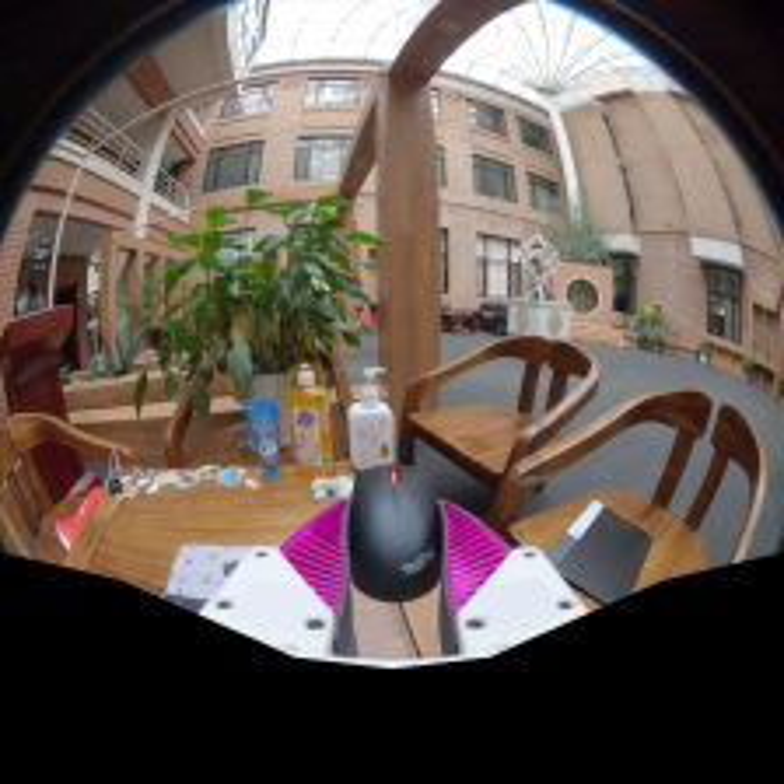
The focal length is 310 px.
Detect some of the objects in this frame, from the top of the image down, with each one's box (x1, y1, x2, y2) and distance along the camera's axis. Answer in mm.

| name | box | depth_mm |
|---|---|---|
| wooden chair | [399, 336, 602, 490] | 1018 |
| wooden chair | [164, 354, 354, 469] | 1115 |
| yellow soap bottle | [287, 364, 336, 480] | 538 |
| white pump bottle | [346, 368, 396, 469] | 574 |
| blue tube | [245, 399, 280, 480] | 530 |
| small sticker | [217, 466, 245, 486] | 563 |
| small sticker | [175, 472, 200, 490] | 516 |
| black notebook | [550, 508, 651, 606] | 457 |
| patterned mouse pad | [161, 546, 252, 612] | 302 |

